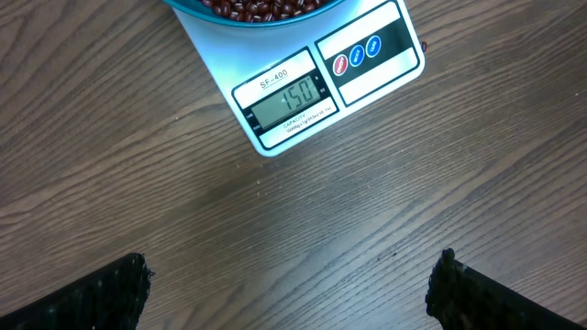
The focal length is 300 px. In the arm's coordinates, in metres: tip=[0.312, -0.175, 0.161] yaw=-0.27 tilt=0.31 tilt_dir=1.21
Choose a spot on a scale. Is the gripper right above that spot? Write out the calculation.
Scale: at (300, 72)
Where the gripper would land: (288, 176)
Error right in the image ≈ 0.009 m
Error up in the image ≈ 0.084 m
Image right, in the arm's axes = (cos(yaw), sin(yaw)) = (cos(-0.27), sin(-0.27)) = (0.964, -0.267)
Image up, in the arm's axes = (-sin(yaw), cos(yaw)) = (0.267, 0.964)
Move = error right * image right + error up * image up = 0.009 * (0.964, -0.267) + 0.084 * (0.267, 0.964) = (0.031, 0.079) m
Target = tip + move = (0.312, -0.175) + (0.031, 0.079) = (0.343, -0.096) m
Distance to move = sqrt(0.031^2 + 0.079^2) = 0.085 m
Lined up (within 0.02 m)? 0.085 >= 0.02, so no
